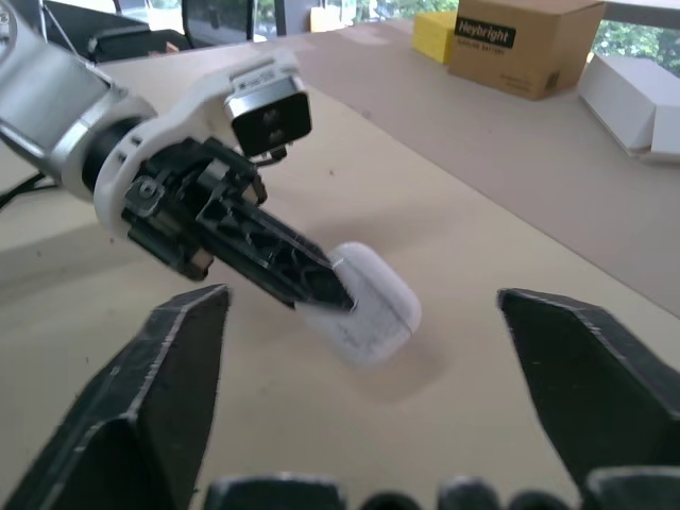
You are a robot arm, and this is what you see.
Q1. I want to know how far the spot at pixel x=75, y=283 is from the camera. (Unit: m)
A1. 0.268 meters

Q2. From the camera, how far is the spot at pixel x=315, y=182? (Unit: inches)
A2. 13.8 inches

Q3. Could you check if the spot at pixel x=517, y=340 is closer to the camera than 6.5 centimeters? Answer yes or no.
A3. No

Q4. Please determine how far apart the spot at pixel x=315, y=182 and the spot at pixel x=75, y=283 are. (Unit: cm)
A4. 18.9 centimeters

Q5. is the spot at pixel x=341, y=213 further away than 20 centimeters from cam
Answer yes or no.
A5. Yes

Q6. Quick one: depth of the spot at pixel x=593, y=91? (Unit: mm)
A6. 437 millimeters

